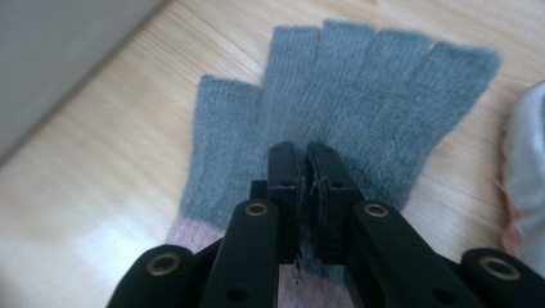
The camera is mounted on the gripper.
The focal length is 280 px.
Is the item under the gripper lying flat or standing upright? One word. Flat
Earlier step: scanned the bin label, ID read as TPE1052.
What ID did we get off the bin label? The bin label ID was TPE1052.
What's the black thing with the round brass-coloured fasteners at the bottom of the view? It's the robot's two-jaw gripper.
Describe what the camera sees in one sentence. A black two-jaw gripper is over a grey knit glove with a pink lower part on a light wood-look surface, with a whitish item at the right edge and a grey surface in the top left corner.
Point [414, 14] is how far from the grey glove at [360, 96]? 9.5 cm
